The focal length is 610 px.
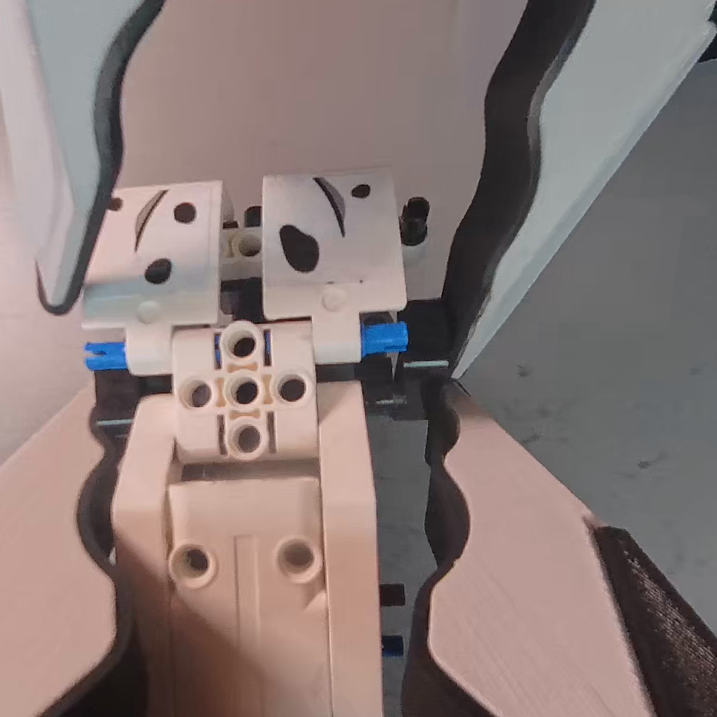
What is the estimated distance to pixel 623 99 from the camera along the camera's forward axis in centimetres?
9.8

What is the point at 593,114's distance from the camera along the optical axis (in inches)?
3.86

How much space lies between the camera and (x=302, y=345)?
0.102 m

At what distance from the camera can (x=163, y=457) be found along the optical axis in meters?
0.093

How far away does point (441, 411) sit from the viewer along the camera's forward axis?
0.412ft

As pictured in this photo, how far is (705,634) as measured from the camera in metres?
0.076

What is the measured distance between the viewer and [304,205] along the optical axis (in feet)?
0.374

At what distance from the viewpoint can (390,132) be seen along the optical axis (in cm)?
20.4

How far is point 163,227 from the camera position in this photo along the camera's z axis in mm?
111
